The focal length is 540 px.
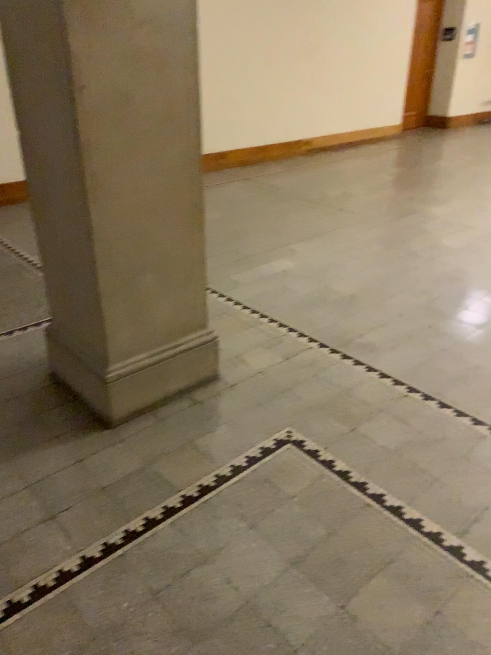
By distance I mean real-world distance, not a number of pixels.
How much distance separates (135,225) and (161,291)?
12.9 inches

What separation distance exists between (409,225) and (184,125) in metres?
3.25

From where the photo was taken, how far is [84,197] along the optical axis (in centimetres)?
206

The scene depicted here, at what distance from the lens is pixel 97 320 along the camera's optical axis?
2.21 meters

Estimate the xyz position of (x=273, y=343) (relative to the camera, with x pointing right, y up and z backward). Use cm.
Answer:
(16, -12, -300)

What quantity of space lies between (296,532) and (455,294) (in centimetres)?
232

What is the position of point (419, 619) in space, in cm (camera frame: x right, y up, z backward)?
(51, -87, -157)

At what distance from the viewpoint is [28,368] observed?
2.75m

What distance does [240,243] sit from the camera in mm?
4422

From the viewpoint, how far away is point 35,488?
201 centimetres

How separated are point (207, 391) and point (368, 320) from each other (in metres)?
1.19

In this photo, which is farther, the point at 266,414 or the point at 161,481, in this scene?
the point at 266,414

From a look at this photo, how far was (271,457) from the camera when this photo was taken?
2188 mm

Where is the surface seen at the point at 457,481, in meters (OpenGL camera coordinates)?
(0.81, -0.61, -2.06)

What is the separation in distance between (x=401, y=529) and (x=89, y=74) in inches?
72.8

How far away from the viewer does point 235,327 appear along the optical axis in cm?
316

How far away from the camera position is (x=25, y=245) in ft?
14.2

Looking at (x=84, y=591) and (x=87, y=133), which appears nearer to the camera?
(x=84, y=591)

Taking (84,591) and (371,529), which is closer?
(84,591)

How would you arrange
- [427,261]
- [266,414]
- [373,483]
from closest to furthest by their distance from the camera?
[373,483] → [266,414] → [427,261]

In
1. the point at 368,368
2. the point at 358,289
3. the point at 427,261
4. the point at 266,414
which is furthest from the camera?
the point at 427,261

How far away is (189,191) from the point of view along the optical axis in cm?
220

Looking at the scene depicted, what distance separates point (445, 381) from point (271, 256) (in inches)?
74.0
